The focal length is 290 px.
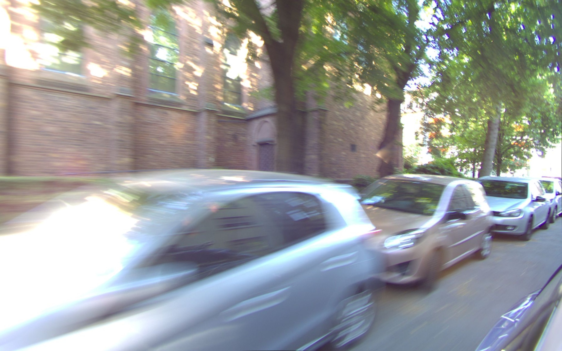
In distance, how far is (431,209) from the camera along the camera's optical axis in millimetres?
4225

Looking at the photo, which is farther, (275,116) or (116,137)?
(116,137)

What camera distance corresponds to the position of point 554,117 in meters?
21.1

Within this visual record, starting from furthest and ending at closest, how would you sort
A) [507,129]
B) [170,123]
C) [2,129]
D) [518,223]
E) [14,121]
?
1. [507,129]
2. [170,123]
3. [14,121]
4. [2,129]
5. [518,223]

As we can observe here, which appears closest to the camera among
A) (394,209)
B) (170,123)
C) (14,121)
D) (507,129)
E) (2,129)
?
(394,209)

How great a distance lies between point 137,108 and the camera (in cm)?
1635

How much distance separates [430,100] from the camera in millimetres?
16390

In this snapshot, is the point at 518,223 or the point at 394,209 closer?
the point at 394,209

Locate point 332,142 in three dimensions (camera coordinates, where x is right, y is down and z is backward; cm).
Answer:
(375, -194, -1972)

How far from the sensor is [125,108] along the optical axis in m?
14.9

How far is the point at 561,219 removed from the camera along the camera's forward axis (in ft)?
33.4

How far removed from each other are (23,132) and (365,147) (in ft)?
67.0

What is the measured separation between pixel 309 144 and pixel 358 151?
572 centimetres

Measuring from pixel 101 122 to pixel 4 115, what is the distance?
12.1ft

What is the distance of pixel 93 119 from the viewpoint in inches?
590

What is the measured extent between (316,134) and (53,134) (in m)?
13.5

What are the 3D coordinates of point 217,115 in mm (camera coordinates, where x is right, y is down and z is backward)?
(-4046, -3678, -19494)

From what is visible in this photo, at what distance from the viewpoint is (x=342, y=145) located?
20460 millimetres

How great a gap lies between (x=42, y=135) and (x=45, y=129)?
0.95 feet

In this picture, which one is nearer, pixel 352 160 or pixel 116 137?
pixel 116 137

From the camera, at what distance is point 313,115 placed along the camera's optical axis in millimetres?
17458

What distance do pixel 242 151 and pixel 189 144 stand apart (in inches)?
158

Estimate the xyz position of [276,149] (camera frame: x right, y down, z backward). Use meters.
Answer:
(-0.02, -0.65, -8.63)
